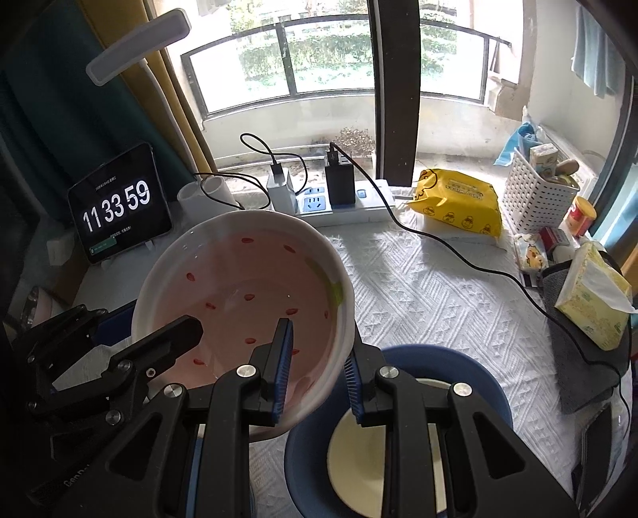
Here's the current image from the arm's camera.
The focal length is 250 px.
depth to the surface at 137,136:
29.7 centimetres
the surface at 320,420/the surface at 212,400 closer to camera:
the surface at 212,400
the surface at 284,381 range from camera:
8.4 centimetres
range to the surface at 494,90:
113.2 centimetres
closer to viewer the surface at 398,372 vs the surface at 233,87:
the surface at 398,372
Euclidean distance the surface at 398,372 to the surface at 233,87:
205.7 centimetres
